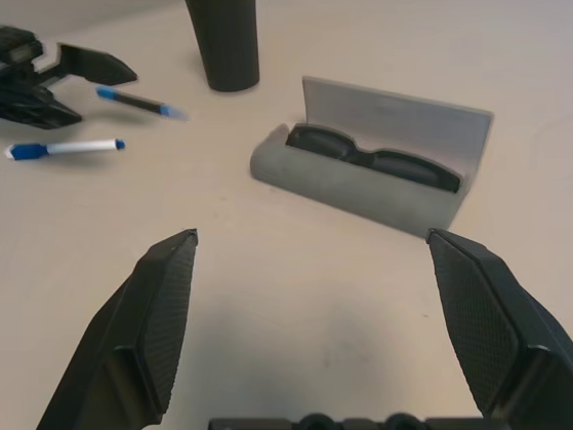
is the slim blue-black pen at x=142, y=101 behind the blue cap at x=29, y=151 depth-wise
Yes.
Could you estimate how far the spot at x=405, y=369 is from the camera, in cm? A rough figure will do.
Maybe 22 cm.
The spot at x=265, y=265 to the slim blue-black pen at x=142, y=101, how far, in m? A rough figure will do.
That's roughly 0.27 m.
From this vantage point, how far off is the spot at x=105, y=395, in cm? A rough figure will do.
Roughly 7 cm from the viewpoint.
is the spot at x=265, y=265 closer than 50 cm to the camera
Yes.
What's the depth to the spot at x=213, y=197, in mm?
Estimated at 321 mm.
